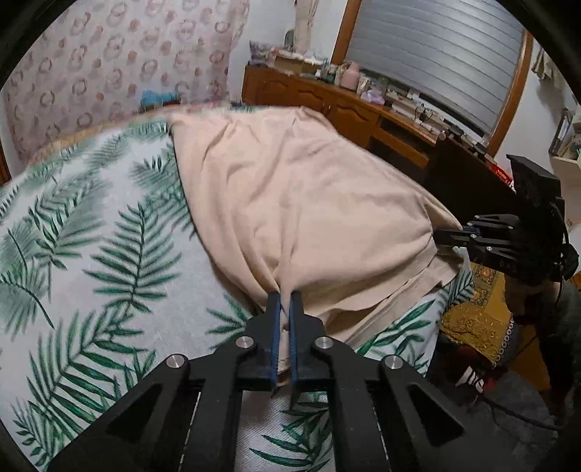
Q1. From this vantage point, how far off is the wooden dresser at (326, 97)? Tell me briefly.
A1. Looks like 49.8 inches.

Q2. Identify the one closer to the camera: the spot at (321, 76) or the beige garment at (298, 189). Tell me briefly.
A2. Looks like the beige garment at (298, 189).

Q3. 13 inches — is the spot at (148, 176) closer than that to the camera?
A3. yes

Q4. Distance of the spot at (117, 125) from the lens? Tell me briefly.
A4. Approximately 33.8 inches.

